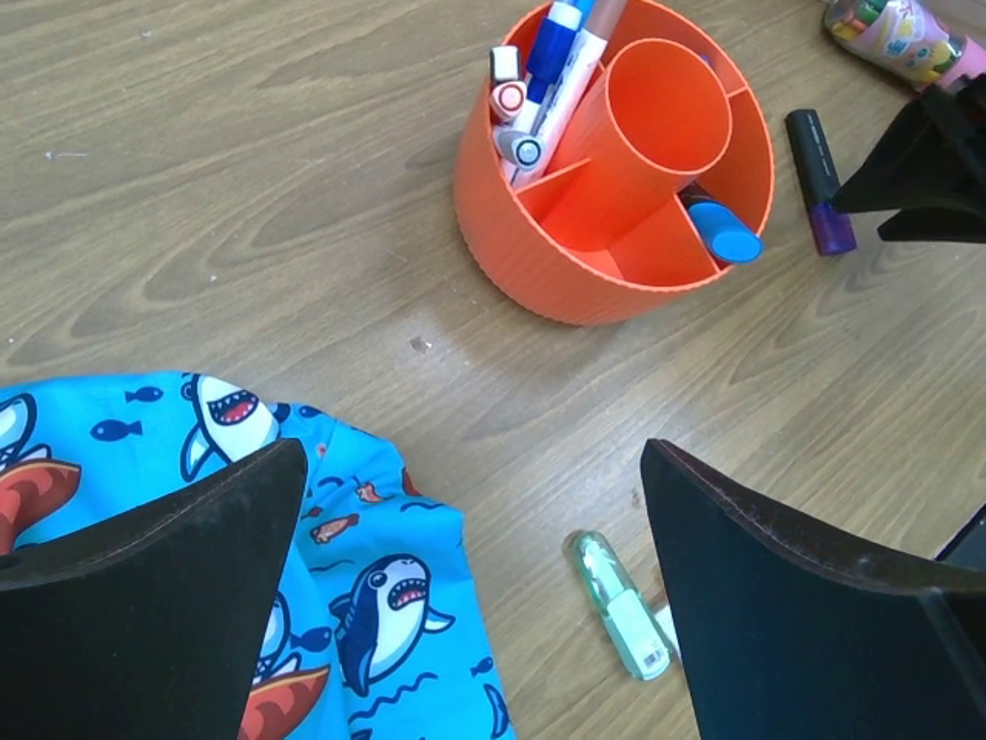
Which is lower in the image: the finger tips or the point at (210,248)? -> The finger tips
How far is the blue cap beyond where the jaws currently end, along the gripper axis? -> 139 mm
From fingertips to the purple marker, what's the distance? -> 385 mm
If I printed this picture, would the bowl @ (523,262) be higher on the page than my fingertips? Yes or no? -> Yes
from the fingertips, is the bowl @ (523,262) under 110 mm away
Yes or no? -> No
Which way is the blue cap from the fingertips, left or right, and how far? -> 109 mm right
